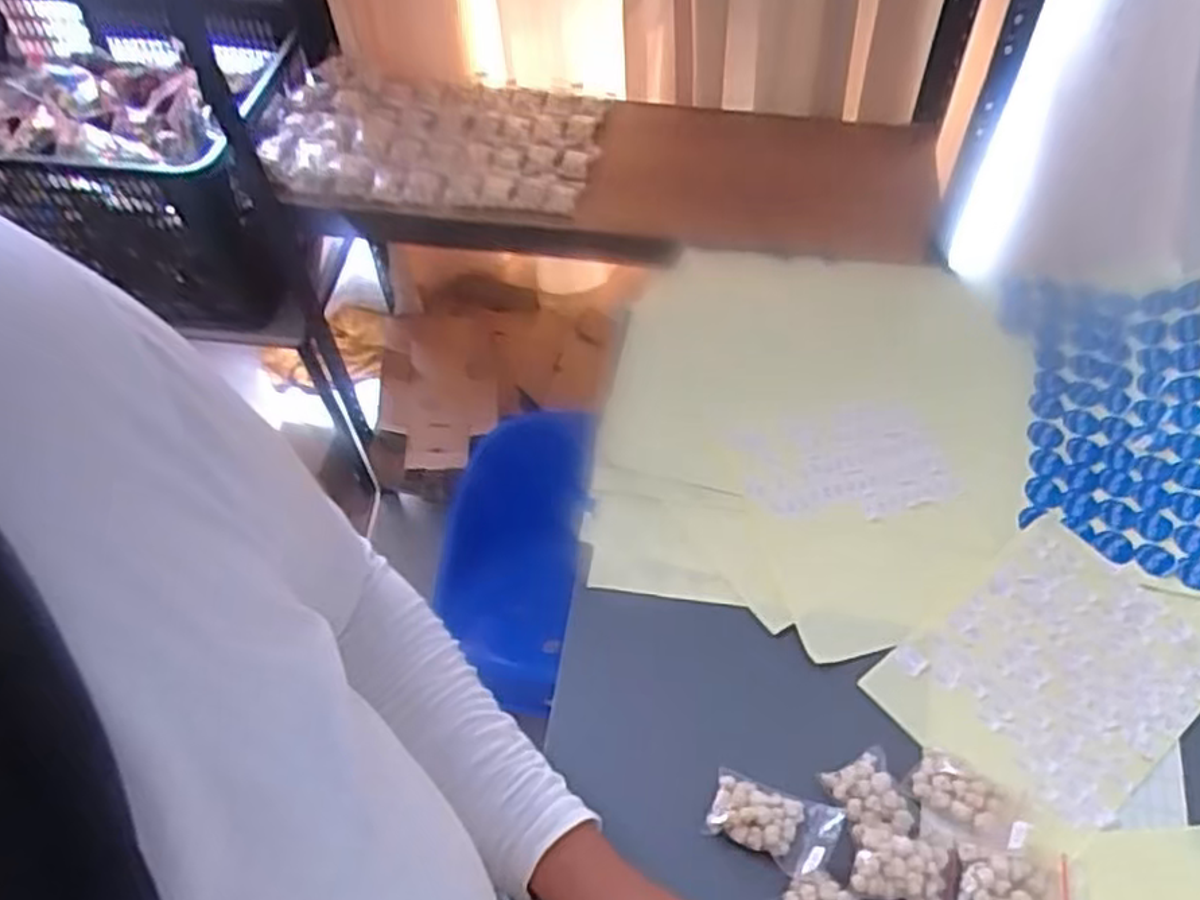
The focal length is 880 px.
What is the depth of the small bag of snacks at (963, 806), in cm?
52.4
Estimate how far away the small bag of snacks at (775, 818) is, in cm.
51.7
